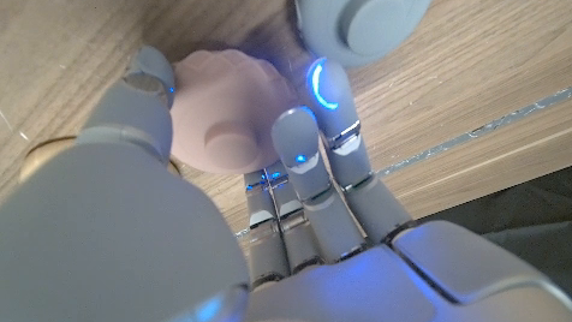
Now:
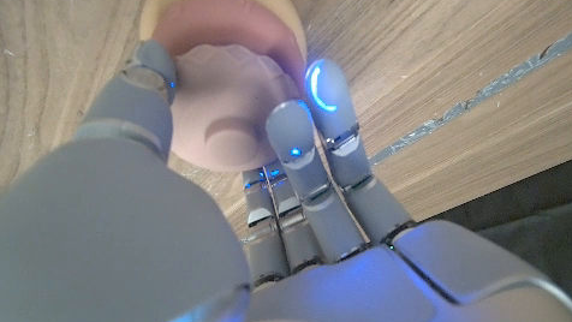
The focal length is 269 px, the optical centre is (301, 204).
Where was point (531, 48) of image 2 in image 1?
hidden
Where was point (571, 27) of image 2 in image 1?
[380, 167]
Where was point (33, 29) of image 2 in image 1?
out of view
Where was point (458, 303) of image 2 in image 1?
on the gripper
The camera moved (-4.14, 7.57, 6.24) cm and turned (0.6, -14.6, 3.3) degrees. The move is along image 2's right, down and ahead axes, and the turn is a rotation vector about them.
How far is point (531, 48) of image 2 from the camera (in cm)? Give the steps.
Same point in image 1: hidden, so can't triangulate
Estimated depth ≈ 20.0 cm
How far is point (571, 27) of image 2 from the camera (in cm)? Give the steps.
Same point in image 1: (380, 167)
Lens distortion: small, but non-square pixels can throw off triangulation
Estimated depth ≈ 19.0 cm
